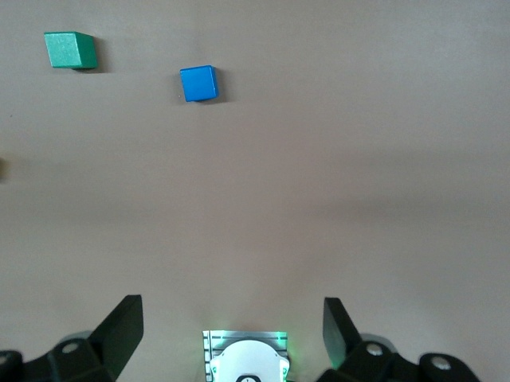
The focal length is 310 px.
Which way should I jog the tool to line it up with the blue block at (199, 79), left or right? Answer: left
What's the forward offset of the blue block at (199, 79) from the fingertips along the tool axis? (Unit: inches) Answer: Estimated 13.5 inches.
